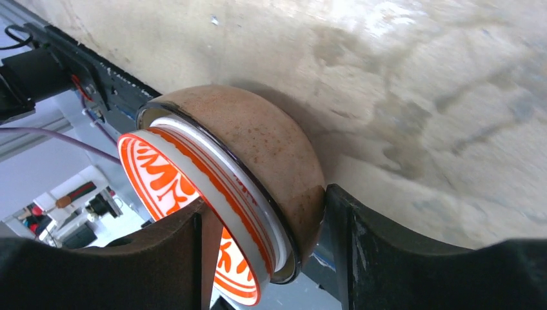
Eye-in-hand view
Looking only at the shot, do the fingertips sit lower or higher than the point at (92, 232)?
higher
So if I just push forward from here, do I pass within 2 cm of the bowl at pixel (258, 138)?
no
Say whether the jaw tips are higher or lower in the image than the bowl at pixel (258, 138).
lower
